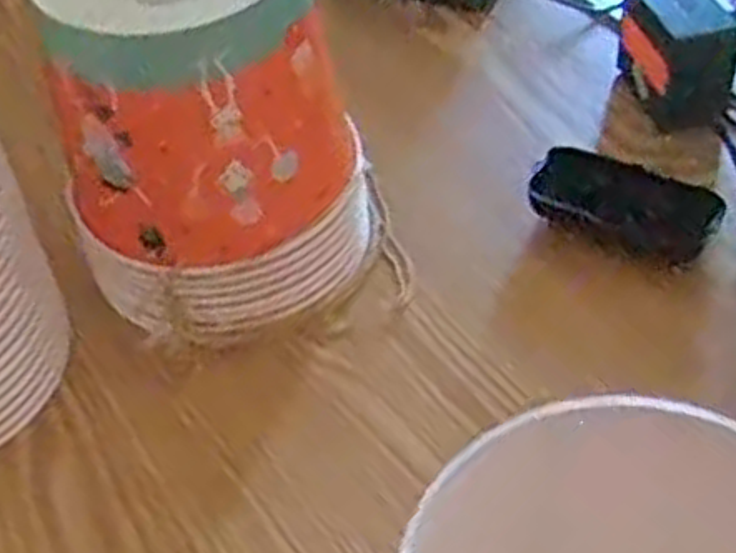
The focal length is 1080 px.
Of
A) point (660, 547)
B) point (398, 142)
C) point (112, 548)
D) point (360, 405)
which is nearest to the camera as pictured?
point (660, 547)

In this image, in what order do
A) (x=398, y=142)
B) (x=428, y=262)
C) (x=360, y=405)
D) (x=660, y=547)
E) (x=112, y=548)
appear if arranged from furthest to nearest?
(x=398, y=142) → (x=428, y=262) → (x=360, y=405) → (x=112, y=548) → (x=660, y=547)

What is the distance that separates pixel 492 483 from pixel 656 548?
0.241ft

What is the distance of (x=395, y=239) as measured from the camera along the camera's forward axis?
0.648 metres

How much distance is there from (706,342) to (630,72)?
220mm

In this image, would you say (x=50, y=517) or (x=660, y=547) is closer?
(x=660, y=547)

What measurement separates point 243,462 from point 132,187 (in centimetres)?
14.7

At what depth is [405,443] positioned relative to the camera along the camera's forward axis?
54.8cm

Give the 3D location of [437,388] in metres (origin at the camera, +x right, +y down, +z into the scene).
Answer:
(0.037, 0.059, 0.570)

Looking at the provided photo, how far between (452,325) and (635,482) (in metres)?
0.178

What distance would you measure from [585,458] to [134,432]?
239 millimetres

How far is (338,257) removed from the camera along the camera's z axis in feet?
1.990

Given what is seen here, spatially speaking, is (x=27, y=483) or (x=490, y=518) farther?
(x=27, y=483)

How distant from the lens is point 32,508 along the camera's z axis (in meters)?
0.534

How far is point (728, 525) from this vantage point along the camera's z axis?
43.3cm

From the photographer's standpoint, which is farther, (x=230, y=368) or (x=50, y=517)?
(x=230, y=368)

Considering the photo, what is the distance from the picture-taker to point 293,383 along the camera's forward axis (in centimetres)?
57.9

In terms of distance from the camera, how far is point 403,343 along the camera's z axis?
0.593 meters

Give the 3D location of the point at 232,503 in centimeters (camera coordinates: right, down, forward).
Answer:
(-6.6, 11.1, 53.0)

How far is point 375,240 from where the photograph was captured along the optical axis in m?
0.641

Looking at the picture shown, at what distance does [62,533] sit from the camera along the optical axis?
52.3 centimetres

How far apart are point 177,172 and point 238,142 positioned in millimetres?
33

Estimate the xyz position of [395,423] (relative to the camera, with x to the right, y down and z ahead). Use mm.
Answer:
(14, 76, 558)
